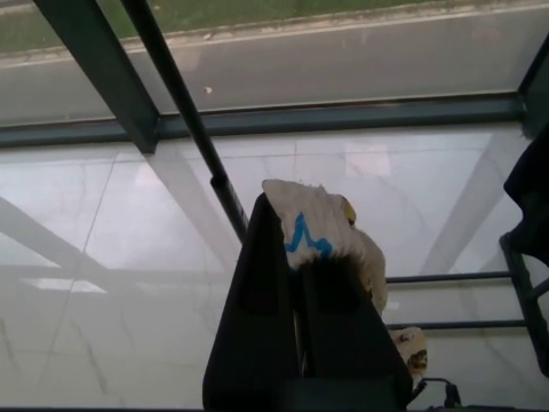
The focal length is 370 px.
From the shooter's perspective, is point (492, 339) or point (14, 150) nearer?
point (492, 339)

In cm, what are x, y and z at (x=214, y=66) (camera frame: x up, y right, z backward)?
(55.4, -24.1, -147.0)

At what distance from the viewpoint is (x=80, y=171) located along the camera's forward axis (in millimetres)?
1676

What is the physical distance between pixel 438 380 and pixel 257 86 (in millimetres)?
1250

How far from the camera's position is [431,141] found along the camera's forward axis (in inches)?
62.11

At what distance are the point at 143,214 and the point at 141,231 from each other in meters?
0.080

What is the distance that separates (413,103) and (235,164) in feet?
2.602

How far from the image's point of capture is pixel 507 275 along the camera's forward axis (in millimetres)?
1309

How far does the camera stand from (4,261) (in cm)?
147.3

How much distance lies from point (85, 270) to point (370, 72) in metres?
1.367

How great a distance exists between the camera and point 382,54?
4.617ft

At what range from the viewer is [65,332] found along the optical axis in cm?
131.2

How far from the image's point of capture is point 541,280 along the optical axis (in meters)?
1.315

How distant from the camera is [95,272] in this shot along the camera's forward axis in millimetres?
1417

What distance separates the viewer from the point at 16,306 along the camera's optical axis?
137.7cm

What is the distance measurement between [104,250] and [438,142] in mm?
1434

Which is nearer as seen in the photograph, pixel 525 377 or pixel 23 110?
pixel 525 377

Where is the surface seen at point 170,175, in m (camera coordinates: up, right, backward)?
(0.135, -0.461, -1.631)

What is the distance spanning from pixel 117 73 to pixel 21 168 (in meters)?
0.799

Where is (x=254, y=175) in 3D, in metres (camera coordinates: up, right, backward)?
(0.132, -0.090, -1.622)

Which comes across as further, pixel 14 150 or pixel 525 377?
pixel 14 150
